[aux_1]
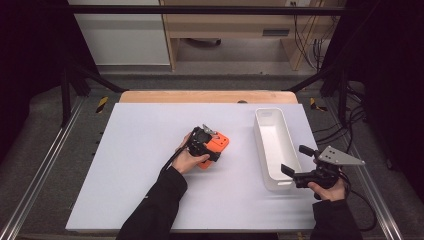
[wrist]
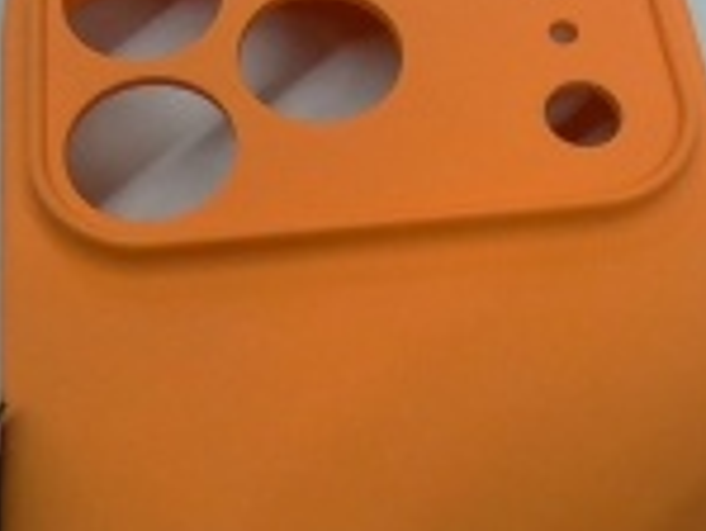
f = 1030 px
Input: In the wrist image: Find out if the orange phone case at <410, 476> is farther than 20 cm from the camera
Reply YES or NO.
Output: NO
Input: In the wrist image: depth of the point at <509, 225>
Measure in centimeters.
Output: ~9 cm
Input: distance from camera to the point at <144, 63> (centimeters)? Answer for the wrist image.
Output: ~10 cm
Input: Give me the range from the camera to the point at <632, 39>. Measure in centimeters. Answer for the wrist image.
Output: ~10 cm
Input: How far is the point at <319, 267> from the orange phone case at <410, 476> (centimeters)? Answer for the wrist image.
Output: ~2 cm
